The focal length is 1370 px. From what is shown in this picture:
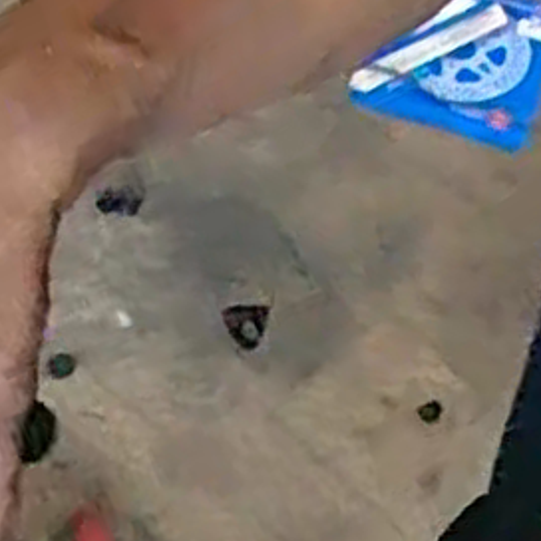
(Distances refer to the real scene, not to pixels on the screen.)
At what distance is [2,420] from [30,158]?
0.223ft

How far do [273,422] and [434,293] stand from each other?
0.29 metres

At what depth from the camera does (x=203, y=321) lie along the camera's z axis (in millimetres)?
1438

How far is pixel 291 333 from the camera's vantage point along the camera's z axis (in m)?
1.49

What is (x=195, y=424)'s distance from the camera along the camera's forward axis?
137.7 cm

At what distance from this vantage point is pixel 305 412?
1.36m

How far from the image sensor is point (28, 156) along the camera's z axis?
0.33 meters

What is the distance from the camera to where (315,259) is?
1495 mm

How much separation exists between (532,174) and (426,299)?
0.19 meters

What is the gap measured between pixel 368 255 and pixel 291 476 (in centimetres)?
29.3

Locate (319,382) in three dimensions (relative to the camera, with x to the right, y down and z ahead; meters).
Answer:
(0.050, 0.115, 1.392)

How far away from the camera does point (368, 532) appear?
133.1 centimetres

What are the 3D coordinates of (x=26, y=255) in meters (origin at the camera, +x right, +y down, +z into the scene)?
(-0.060, -0.004, 0.338)

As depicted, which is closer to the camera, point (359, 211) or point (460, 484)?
point (460, 484)

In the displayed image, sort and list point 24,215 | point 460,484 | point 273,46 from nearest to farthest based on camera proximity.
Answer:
point 24,215
point 273,46
point 460,484

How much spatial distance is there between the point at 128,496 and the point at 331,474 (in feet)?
0.66

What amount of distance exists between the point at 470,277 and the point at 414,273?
2.80 inches

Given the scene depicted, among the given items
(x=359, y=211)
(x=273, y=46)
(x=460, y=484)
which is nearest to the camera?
(x=273, y=46)

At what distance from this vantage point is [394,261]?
5.023 feet

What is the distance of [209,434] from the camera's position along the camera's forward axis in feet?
4.49

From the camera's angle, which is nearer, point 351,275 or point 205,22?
point 205,22

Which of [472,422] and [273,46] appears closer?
[273,46]

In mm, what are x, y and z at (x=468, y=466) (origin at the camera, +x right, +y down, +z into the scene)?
(197, 195, 1359)
